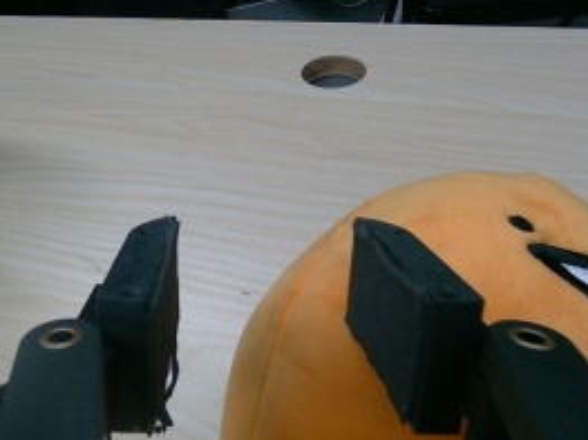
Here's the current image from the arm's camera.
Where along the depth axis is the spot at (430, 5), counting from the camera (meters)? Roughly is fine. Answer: Approximately 0.95 meters
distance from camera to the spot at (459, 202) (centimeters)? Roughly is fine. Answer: Approximately 11 centimeters
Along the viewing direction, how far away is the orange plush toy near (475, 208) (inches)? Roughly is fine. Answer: Approximately 4 inches
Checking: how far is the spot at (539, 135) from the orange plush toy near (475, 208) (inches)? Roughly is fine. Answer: Approximately 10 inches
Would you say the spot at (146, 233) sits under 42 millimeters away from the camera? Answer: No
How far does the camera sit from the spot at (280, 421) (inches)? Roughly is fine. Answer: Approximately 4 inches
